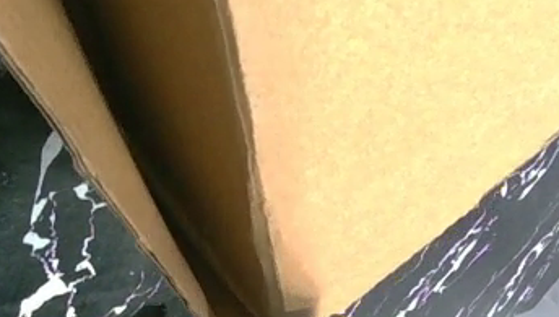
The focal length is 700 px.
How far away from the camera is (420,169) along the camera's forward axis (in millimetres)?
140

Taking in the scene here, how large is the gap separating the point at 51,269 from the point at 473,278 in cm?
32.0

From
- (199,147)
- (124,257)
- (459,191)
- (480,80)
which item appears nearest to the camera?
(199,147)

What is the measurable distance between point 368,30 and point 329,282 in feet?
0.20

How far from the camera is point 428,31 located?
113mm

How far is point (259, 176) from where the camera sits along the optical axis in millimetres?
105

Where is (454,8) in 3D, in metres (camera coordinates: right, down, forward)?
(0.027, -0.023, 0.114)

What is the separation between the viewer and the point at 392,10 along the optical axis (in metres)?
0.10

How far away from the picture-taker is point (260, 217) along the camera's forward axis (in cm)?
11.3

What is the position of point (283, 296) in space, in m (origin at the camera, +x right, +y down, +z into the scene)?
(0.001, 0.027, 0.134)

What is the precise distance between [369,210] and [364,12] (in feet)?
0.16

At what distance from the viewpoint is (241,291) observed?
5.60 inches

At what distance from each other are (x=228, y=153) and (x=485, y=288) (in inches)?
15.84

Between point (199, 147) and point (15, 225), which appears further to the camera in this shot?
point (15, 225)

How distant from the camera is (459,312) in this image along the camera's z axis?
1.533 ft

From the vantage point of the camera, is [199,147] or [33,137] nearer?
[199,147]

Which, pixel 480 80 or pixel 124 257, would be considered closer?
pixel 480 80

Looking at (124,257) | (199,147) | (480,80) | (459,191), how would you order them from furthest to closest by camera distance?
(124,257)
(459,191)
(480,80)
(199,147)

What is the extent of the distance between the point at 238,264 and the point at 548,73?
3.07 inches

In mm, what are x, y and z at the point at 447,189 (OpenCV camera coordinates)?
(37, 7, 156)

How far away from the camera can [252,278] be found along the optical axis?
0.432ft

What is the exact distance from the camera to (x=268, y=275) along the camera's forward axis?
12.7 centimetres

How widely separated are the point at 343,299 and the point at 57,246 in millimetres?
75
